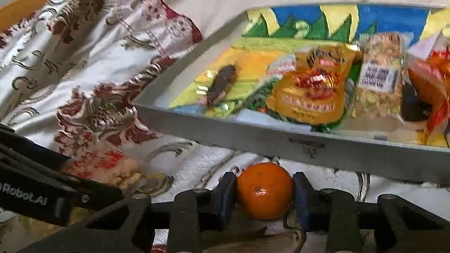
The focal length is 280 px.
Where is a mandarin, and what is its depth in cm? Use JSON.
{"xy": [264, 190], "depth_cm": 12.9}
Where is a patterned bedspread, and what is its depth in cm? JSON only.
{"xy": [89, 65], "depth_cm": 31.8}
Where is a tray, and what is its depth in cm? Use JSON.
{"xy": [335, 153], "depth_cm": 17.0}
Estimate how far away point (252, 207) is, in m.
0.13
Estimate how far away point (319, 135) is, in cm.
16.7
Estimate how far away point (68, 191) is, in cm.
9.9
